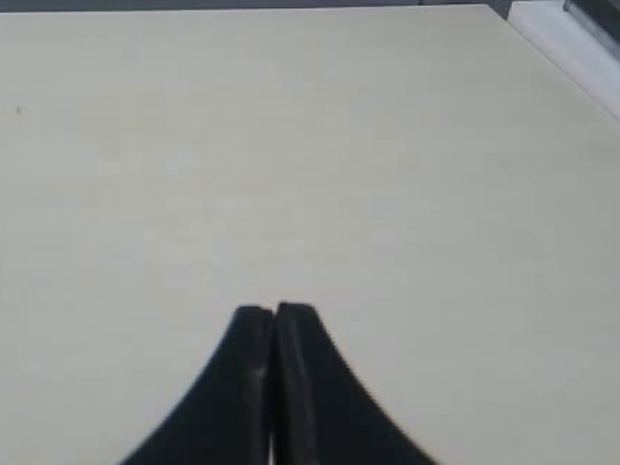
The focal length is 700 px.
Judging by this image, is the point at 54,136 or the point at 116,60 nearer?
the point at 54,136

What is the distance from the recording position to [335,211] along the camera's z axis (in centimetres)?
42.9

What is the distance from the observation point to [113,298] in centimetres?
35.9

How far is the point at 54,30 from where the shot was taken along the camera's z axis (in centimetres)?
58.6

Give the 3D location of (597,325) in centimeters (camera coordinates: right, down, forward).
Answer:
(14.7, 4.7, 37.5)

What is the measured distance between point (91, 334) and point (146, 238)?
0.234 feet

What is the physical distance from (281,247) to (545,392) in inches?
6.00

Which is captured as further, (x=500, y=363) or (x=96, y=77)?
(x=96, y=77)

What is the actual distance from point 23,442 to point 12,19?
0.429m

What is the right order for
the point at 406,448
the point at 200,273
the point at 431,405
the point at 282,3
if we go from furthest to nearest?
1. the point at 282,3
2. the point at 200,273
3. the point at 431,405
4. the point at 406,448

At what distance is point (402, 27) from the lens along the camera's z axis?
0.646 metres

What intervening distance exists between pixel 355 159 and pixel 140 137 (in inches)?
5.82

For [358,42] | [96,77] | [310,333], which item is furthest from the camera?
[358,42]

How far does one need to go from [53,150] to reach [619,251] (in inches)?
13.97

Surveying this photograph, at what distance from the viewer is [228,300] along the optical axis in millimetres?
366

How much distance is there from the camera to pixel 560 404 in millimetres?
336

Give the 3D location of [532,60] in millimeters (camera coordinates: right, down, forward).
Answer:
(193, -149, 611)

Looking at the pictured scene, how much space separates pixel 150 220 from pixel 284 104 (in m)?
0.161

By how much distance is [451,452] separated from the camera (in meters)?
0.311

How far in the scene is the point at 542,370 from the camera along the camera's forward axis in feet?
1.148

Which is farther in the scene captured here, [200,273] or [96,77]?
[96,77]

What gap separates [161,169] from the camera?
446mm

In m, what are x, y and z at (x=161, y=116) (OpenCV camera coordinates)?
(-0.106, -0.083, 0.495)
